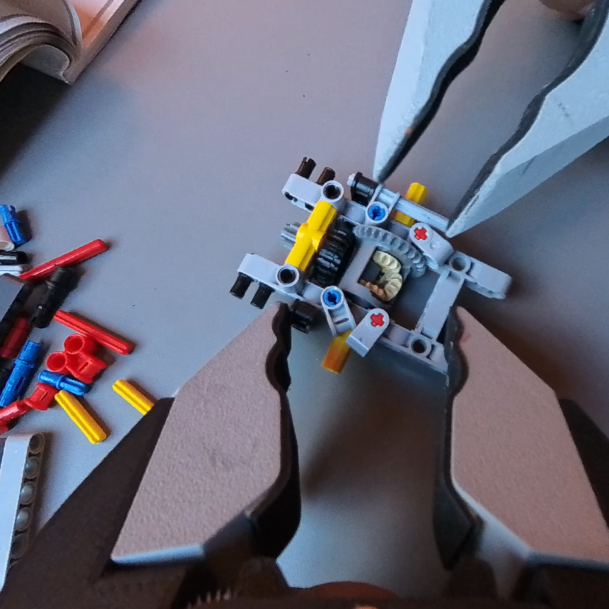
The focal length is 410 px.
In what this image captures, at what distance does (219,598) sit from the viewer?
0.065 m

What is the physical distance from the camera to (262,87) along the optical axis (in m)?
0.196

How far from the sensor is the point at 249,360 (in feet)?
0.347

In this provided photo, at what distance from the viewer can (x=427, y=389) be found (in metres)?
0.139

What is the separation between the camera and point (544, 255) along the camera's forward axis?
0.149 m

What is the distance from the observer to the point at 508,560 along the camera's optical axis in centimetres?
5.5

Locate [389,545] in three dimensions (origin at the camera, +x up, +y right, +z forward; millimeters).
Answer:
(-80, 29, 124)

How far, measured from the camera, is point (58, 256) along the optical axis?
181 mm

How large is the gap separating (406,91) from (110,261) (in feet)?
0.414

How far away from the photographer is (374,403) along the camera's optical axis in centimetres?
14.1

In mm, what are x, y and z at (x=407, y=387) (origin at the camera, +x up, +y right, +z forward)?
(-31, 38, 141)

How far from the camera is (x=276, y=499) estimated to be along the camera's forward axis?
68 millimetres

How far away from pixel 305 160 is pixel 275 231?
1.20 inches

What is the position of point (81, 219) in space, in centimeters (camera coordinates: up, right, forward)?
(3.2, -8.5, 18.6)
